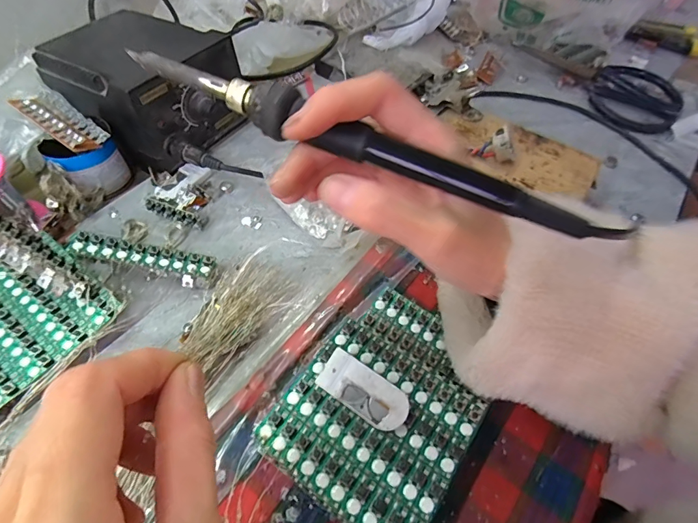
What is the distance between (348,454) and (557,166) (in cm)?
28.1

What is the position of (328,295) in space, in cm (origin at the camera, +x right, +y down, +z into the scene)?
(-1.5, 2.5, 29.6)

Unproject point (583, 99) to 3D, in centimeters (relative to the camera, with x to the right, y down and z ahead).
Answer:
(26.6, -18.4, 45.8)

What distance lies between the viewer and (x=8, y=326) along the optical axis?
25.7cm

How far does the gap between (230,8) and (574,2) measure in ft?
1.404

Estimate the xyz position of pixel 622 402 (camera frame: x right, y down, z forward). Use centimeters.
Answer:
(13.5, 7.0, 19.9)

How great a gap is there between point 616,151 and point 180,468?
477mm

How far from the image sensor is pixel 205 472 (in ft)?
0.387

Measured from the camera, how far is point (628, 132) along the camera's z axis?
433 mm

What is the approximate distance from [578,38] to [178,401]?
60.7cm

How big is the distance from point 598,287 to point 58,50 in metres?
0.435

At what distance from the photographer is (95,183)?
339 millimetres

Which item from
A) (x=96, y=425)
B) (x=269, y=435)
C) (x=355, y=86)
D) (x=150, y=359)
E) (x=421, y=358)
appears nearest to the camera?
(x=96, y=425)

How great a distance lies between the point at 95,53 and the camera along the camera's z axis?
13.14 inches

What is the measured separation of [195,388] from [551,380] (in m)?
0.158

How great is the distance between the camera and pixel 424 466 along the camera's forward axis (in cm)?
20.9

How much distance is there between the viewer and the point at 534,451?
0.239m

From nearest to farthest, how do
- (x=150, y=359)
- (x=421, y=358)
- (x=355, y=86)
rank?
(x=150, y=359)
(x=355, y=86)
(x=421, y=358)

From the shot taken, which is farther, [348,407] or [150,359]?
[348,407]

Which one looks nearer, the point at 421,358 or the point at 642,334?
the point at 642,334

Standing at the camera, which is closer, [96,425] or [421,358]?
[96,425]

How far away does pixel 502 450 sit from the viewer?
0.790ft

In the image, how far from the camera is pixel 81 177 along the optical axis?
0.332 meters
